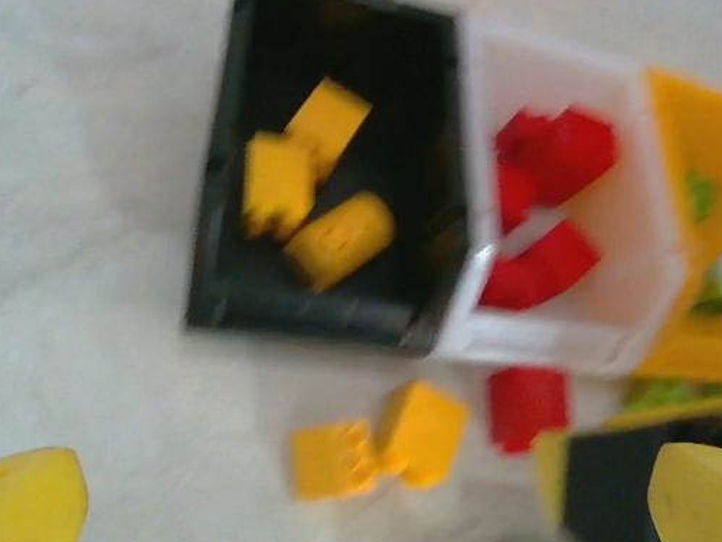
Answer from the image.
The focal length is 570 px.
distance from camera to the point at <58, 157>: 0.291 metres.
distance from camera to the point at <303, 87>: 0.349 metres.
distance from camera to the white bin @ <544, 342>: 0.296 metres.
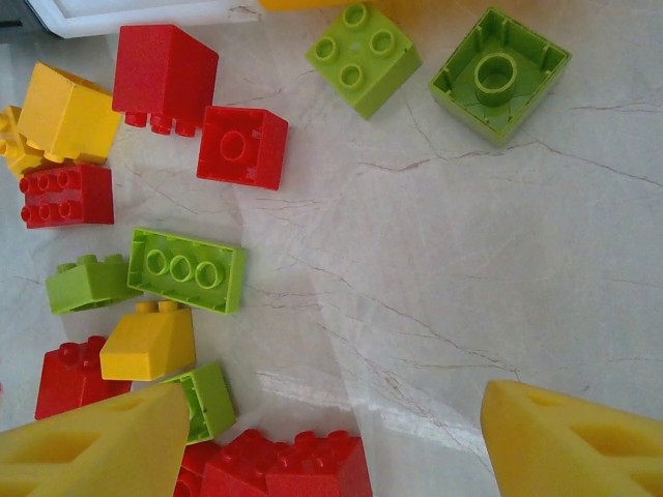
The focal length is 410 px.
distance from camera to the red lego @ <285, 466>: 0.163 metres.
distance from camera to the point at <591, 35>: 0.142 metres.
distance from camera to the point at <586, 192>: 0.144 metres.
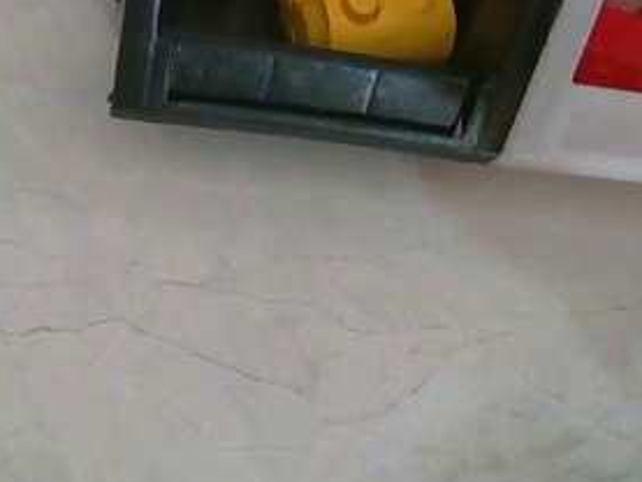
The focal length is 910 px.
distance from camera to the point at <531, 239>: 0.319 metres.
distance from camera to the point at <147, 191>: 0.281 metres.
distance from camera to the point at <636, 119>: 0.292 metres.
